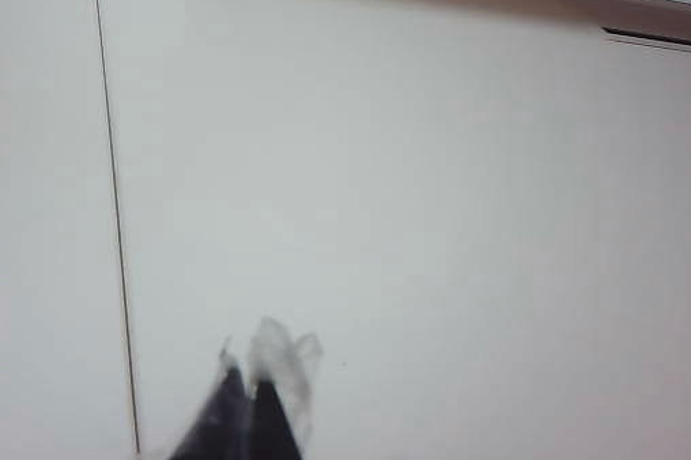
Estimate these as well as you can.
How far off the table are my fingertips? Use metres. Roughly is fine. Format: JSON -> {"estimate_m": 0.12}
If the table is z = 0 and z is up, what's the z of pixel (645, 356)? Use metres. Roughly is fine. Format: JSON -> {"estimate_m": 0.00}
